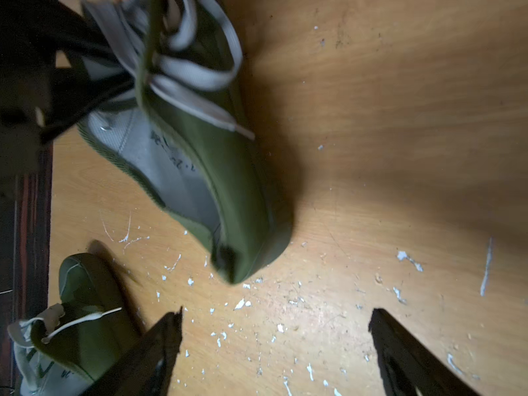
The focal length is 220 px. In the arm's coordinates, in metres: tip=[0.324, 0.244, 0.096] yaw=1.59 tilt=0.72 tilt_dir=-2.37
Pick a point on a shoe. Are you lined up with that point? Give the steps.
Shoe: at (69, 344)
Going straight down, the gripper lands at: (328, 272)
Gap right in the image ≈ -0.291 m
Gap up in the image ≈ -0.108 m
Image right, in the arm's axes = (cos(yaw), sin(yaw)) = (cos(1.59), sin(1.59)) = (-0.019, 1.000)
Image up, in the arm's axes = (-sin(yaw), cos(yaw)) = (-1.000, -0.019)
Move = gap right × image right + gap up × image up = -0.291 × (-0.019, 1.000) + (-0.108) × (-1.000, -0.019) = (0.114, -0.289) m
Goal = tip + move = (0.324, 0.244) + (0.114, -0.289) = (0.438, -0.045) m
Length of the move = √(0.114² + (-0.289)²) = 0.311 m
Lined up (within 0.02 m)? 0.311 ≥ 0.02, so no
